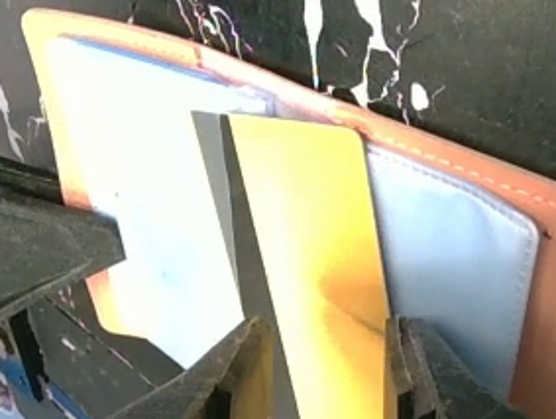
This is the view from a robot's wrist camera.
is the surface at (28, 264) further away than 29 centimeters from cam no
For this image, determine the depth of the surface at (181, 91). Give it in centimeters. It's roughly 17.1 centimeters from the lens.
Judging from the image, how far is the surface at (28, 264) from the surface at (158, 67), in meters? They're about 0.073 meters apart.
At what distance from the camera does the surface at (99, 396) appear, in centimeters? I'd estimate 34.3 centimeters.
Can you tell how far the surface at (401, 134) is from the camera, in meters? I'd estimate 0.137 meters.
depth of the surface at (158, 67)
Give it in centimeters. About 17.4 centimeters.
